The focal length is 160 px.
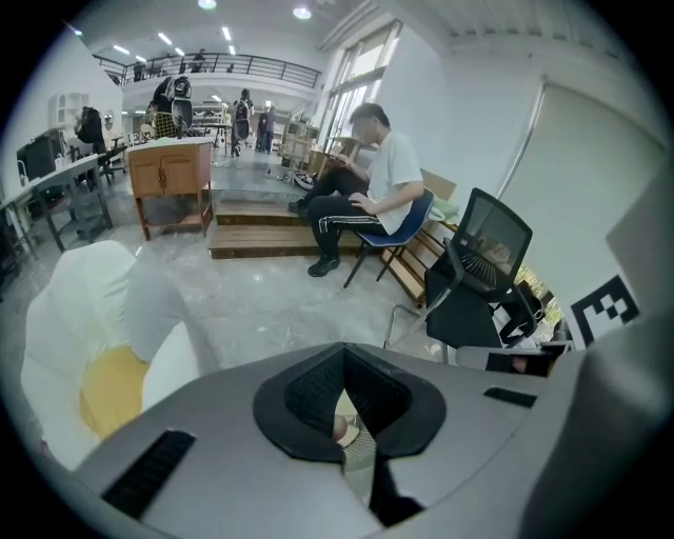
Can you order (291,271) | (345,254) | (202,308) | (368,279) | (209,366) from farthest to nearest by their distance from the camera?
(345,254)
(368,279)
(291,271)
(202,308)
(209,366)

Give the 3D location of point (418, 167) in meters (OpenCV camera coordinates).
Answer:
(0.410, -0.518, 0.703)

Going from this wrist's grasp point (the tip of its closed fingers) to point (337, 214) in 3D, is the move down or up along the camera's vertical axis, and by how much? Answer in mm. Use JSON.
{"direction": "up", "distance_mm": 337}

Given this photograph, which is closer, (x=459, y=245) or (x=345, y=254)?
(x=459, y=245)

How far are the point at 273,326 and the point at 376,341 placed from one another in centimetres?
58.8

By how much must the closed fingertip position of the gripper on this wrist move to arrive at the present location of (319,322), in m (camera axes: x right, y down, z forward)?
(-0.124, 0.265, 0.759)

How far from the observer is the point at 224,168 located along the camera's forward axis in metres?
1.75

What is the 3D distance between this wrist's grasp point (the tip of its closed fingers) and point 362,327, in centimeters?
88.9

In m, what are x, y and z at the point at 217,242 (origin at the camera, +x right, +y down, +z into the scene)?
(-0.863, -0.170, 0.951)

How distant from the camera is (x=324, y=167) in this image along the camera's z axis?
235.5cm

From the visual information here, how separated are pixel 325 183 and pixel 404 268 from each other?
0.97 m

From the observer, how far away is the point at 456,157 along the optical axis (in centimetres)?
114.6

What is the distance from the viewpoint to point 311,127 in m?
2.24

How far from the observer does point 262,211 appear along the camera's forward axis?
1.28m

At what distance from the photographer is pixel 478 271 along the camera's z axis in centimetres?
71.6

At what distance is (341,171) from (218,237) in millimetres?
1033

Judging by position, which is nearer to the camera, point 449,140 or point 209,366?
point 209,366

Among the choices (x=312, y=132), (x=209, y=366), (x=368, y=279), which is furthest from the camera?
(x=312, y=132)

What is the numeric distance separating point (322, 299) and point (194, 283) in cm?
81.9

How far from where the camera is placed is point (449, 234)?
1.25 meters

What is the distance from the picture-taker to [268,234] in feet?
3.94

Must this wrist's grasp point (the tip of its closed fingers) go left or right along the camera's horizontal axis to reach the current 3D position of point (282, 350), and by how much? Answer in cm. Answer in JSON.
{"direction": "left", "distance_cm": 28.3}

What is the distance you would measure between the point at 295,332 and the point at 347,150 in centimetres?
261.8

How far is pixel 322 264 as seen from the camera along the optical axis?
1.13 metres

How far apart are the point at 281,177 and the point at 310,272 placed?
1655 mm

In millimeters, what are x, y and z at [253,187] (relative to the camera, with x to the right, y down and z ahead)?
(-882, -803, 1402)
